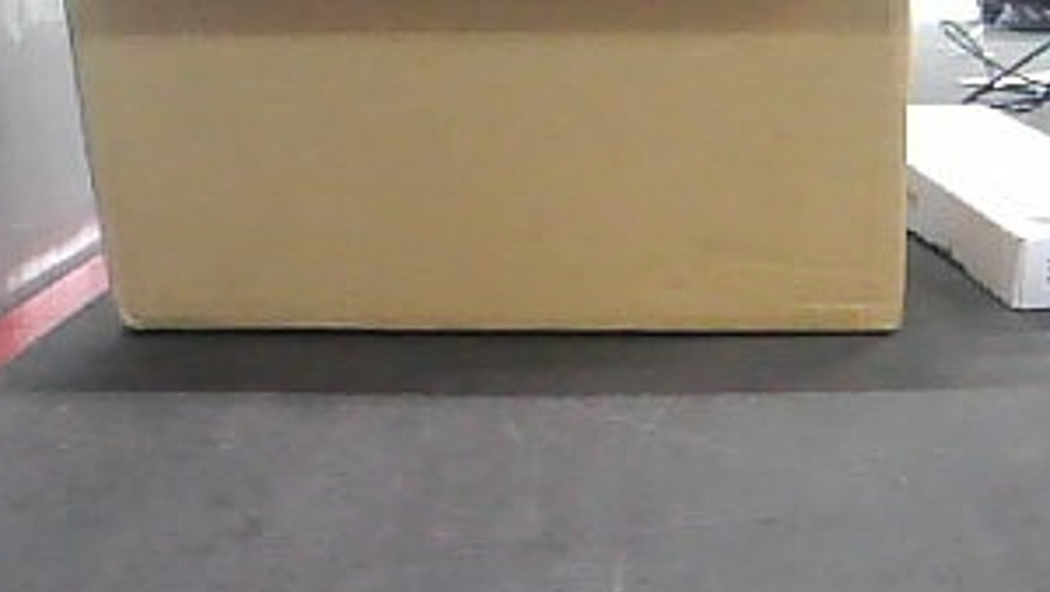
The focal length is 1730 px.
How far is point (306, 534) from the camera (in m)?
0.70
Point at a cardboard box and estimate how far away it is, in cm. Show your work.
Pixel: (386, 99)
Edge pixels: (82, 101), (901, 101)
Apparent span = 901 - 82 = 819 px
Actual span ≈ 44.4 cm
Distance = focal length · actual span / apparent span = 1730 · 44.4 / 819 = 93.8 cm
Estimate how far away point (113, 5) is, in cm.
92.0
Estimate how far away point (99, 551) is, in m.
0.68
